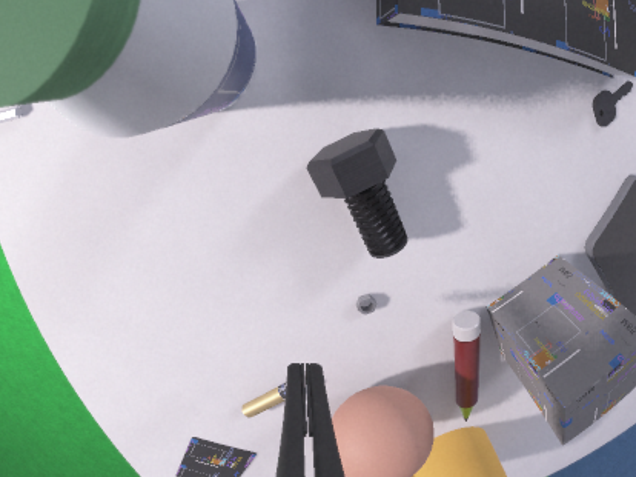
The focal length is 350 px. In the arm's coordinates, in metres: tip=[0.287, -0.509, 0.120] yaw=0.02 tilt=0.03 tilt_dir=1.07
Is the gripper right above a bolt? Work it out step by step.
Bolt: at (358, 176)
Spot straight below the gripper: (299, 301)
Gap right in the image ≈ 0.018 m
Gap up in the image ≈ 0.076 m
Image right, in the arm's axes = (cos(yaw), sin(yaw)) = (cos(0.02), sin(0.02)) = (1.000, 0.020)
Image up, in the arm's axes = (-sin(yaw), cos(yaw)) = (-0.020, 1.000)
Move = gap right · image right + gap up · image up = 0.018 · (1.000, 0.020) + 0.076 · (-0.020, 1.000) = (0.016, 0.076) m
Goal = tip + move = (0.287, -0.509) + (0.016, 0.076) = (0.303, -0.433) m
Length of the move = √(0.016² + 0.076²) = 0.078 m
Lined up (within 0.02 m)? 0.078 ≥ 0.02, so no
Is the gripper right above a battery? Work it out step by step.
Battery: at (265, 402)
Spot straight below the gripper: (299, 301)
Gap right in the image ≈ -0.019 m
Gap up in the image ≈ -0.074 m
Image right, in the arm's axes = (cos(yaw), sin(yaw)) = (cos(0.02), sin(0.02)) = (1.000, 0.020)
Image up, in the arm's axes = (-sin(yaw), cos(yaw)) = (-0.020, 1.000)
Move = gap right · image right + gap up · image up = -0.019 · (1.000, 0.020) + (-0.074) · (-0.020, 1.000) = (-0.018, -0.074) m
Goal = tip + move = (0.287, -0.509) + (-0.018, -0.074) = (0.269, -0.583) m
Length of the move = √((-0.018)² + (-0.074)²) = 0.076 m
Lined up (within 0.02 m)? 0.076 ≥ 0.02, so no
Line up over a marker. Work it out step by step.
Marker: at (466, 359)
Spot straight below the gripper: (299, 301)
Gap right in the image ≈ 0.103 m
Gap up in the image ≈ -0.037 m
Image right, in the arm's axes = (cos(yaw), sin(yaw)) = (cos(0.02), sin(0.02)) = (1.000, 0.020)
Image up, in the arm's axes = (-sin(yaw), cos(yaw)) = (-0.020, 1.000)
Move = gap right · image right + gap up · image up = 0.103 · (1.000, 0.020) + (-0.037) · (-0.020, 1.000) = (0.104, -0.035) m
Goal = tip + move = (0.287, -0.509) + (0.104, -0.035) = (0.391, -0.544) m
Length of the move = √(0.104² + (-0.035)²) = 0.110 m
Already lined up (within 0.02 m)? 0.110 ≥ 0.02, so no
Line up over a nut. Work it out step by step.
Nut: at (366, 308)
Spot straight below the gripper: (299, 301)
Gap right in the image ≈ 0.036 m
Gap up in the image ≈ -0.004 m
Image right, in the arm's axes = (cos(yaw), sin(yaw)) = (cos(0.02), sin(0.02)) = (1.000, 0.020)
Image up, in the arm's axes = (-sin(yaw), cos(yaw)) = (-0.020, 1.000)
Move = gap right · image right + gap up · image up = 0.036 · (1.000, 0.020) + (-0.004) · (-0.020, 1.000) = (0.036, -0.003) m
Goal = tip + move = (0.287, -0.509) + (0.036, -0.003) = (0.323, -0.512) m
Length of the move = √(0.036² + (-0.003)²) = 0.036 m
Already lined up (within 0.02 m)? 0.036 ≥ 0.02, so no
